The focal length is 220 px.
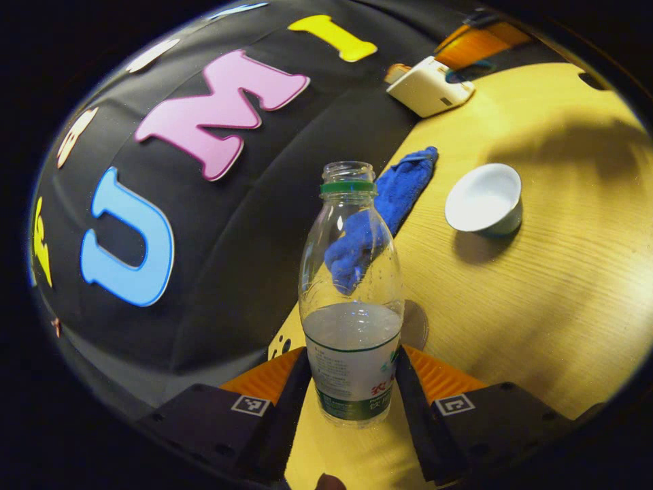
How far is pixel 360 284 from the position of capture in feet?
0.30

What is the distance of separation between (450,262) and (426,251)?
0.05m

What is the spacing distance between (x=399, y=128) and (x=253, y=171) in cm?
40.9

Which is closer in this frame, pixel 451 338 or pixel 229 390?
pixel 229 390

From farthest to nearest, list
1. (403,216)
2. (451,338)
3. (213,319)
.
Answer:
(213,319) > (403,216) > (451,338)

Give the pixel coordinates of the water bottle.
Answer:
[351,299]

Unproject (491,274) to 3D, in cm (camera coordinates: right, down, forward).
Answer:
(14.8, 3.0, 15.7)

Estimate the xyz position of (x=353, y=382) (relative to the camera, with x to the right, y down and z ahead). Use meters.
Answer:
(0.011, 0.081, 0.093)

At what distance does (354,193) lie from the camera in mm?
96

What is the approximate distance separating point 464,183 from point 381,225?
0.17 m

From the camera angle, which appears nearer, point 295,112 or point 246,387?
point 246,387

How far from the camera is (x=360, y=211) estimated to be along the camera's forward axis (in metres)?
0.10

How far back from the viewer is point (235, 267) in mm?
466

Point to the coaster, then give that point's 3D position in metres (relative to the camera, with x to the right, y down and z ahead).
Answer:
(415, 325), at (0.093, 0.098, 0.207)

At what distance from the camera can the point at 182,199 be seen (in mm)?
373

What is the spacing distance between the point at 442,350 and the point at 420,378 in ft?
0.36

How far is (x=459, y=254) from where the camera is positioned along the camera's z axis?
207mm

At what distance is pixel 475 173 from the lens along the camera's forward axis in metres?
0.18

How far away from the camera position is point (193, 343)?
1.536 feet

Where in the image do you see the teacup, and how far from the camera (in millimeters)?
(484, 201), 181 millimeters

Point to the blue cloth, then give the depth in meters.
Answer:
(397, 190), 0.355 meters
